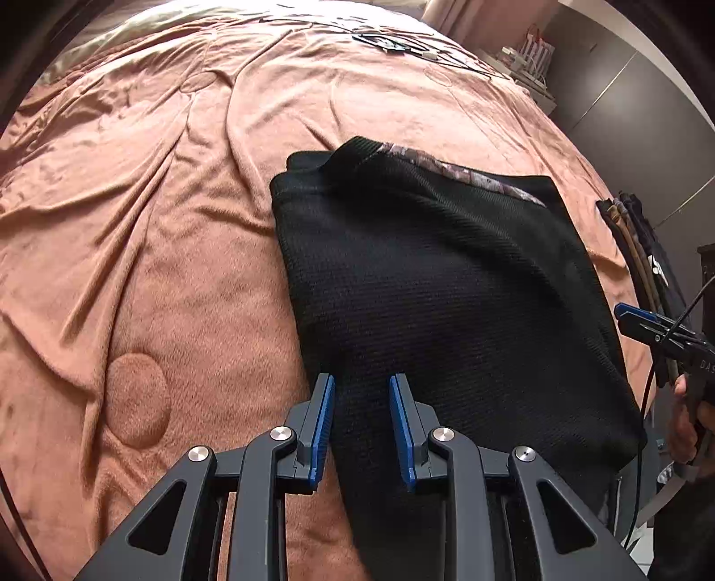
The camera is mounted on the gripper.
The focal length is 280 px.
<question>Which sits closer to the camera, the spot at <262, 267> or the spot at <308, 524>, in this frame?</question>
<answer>It's the spot at <308, 524>.</answer>
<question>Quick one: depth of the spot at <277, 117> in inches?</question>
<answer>Looks like 7.9 inches.</answer>
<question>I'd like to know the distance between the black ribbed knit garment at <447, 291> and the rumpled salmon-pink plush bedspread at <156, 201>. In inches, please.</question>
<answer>It's about 7.8 inches.</answer>
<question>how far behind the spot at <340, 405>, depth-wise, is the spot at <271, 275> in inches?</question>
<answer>Close to 1.1 inches.</answer>
